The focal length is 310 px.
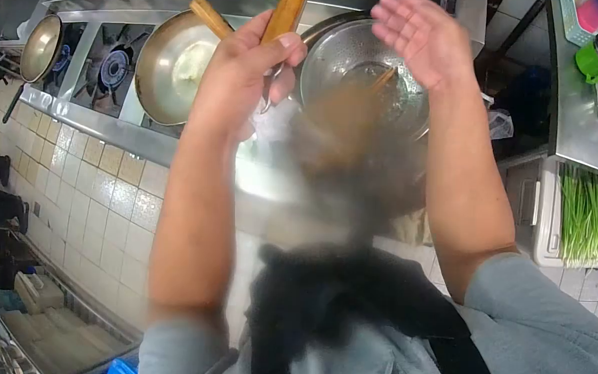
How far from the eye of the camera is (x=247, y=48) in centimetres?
25.6

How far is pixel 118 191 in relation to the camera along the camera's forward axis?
5.350ft

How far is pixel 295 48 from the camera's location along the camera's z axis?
0.264 meters

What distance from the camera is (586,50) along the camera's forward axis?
480 millimetres

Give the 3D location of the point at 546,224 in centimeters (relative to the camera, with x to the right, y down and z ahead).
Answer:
(69.4, 13.1, 66.6)

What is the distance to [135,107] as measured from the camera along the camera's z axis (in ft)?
2.463

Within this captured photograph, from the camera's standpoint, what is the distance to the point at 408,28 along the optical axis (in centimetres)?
35.5

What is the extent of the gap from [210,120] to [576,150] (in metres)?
0.764

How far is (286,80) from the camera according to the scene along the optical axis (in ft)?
0.900

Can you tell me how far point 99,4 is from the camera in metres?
0.763

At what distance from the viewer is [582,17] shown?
458 mm

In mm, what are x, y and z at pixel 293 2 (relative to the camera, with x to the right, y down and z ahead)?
(-10, -192, 284)

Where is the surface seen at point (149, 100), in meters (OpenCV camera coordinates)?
(-0.366, -0.196, 0.659)
